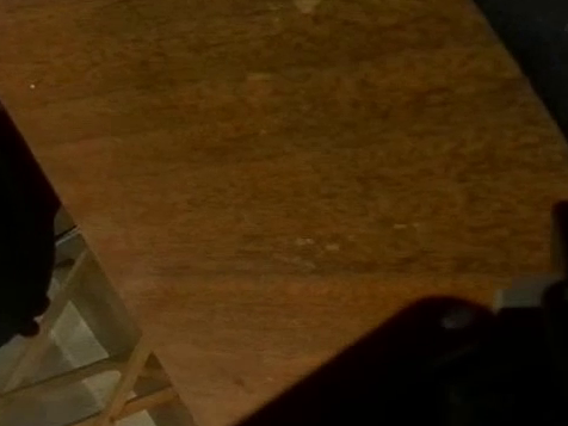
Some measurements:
| the spot at pixel <304, 360> distance to camera | 33.1 cm |
| nearer of the spot at pixel <419, 135> and the spot at pixel <66, 288> | The spot at pixel <419, 135> |
| the spot at pixel <232, 270> depth (from camera) | 32.7 cm |
